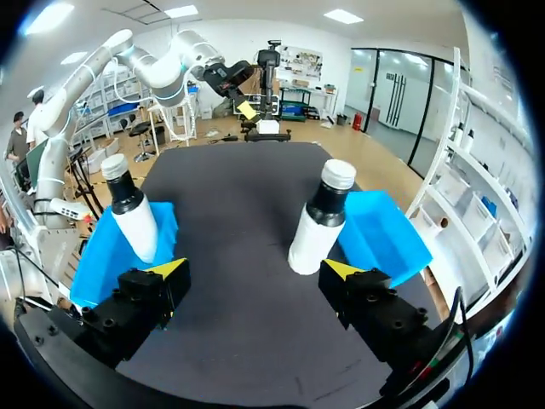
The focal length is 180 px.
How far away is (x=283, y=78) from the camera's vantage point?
3586 mm

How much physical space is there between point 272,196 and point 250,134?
2.178m

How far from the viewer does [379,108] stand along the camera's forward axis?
3.180 meters

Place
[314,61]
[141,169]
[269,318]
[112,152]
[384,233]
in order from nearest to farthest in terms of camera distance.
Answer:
[269,318]
[384,233]
[141,169]
[112,152]
[314,61]

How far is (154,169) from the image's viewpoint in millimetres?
532

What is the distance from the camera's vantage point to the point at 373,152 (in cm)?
278.8

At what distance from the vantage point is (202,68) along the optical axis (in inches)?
13.62

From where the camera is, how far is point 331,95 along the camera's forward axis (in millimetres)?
3880

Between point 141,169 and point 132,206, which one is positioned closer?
point 132,206

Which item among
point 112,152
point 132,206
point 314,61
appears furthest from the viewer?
point 314,61

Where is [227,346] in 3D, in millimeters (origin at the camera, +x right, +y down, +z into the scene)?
(-50, 210, 191)

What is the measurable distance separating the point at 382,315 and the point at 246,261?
28.6cm

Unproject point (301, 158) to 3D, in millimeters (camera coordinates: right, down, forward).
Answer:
(141, -148, 634)

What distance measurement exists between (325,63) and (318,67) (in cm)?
24.9

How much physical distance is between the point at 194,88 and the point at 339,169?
3.844 m

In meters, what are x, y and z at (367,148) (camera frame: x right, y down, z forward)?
(1.981, -0.968, 2.916)

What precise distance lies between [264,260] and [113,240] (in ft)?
1.049

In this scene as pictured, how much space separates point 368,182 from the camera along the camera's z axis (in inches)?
78.58

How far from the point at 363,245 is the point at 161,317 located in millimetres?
307

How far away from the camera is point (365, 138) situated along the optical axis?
3.374 m

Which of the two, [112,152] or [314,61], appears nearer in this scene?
[112,152]

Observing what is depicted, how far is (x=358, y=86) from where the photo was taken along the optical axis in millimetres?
3530

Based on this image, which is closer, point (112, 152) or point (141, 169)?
point (141, 169)
